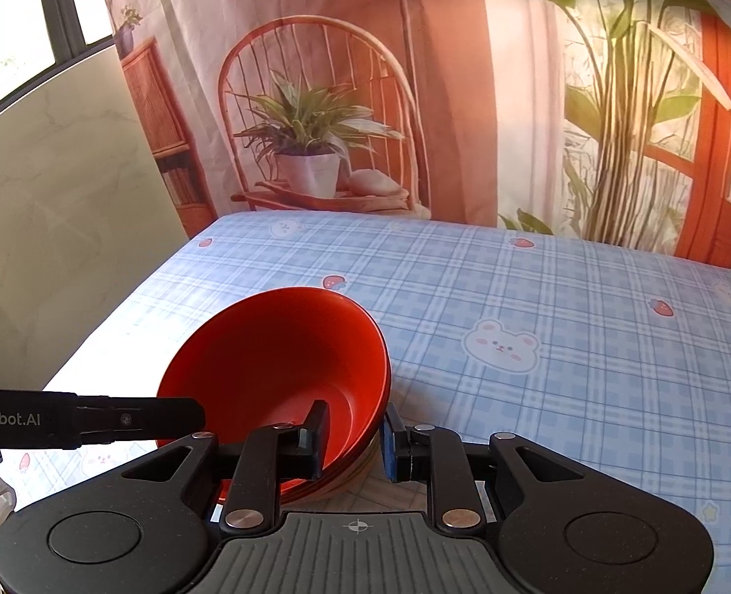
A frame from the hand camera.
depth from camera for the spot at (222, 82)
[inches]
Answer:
about 22.7 in
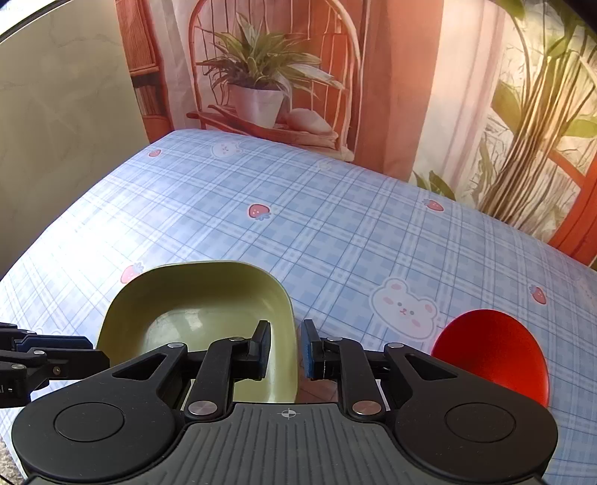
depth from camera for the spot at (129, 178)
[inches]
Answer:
about 15.2 in
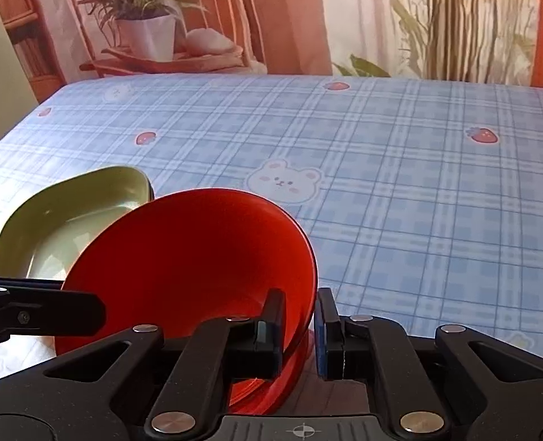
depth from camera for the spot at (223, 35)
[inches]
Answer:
about 24.2 in
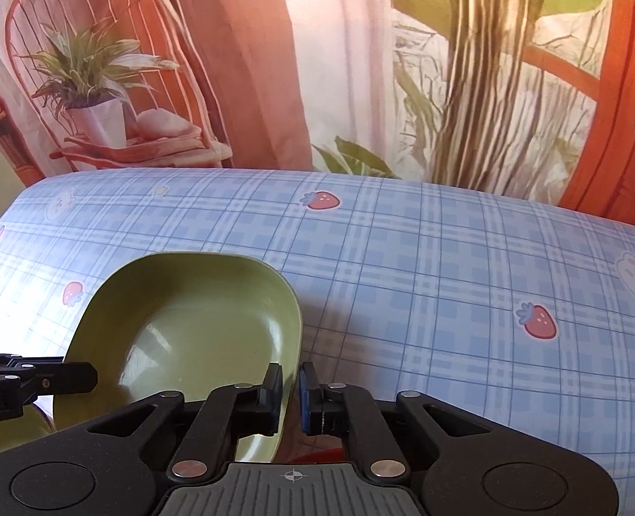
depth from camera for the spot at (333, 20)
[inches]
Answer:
about 9.6 in
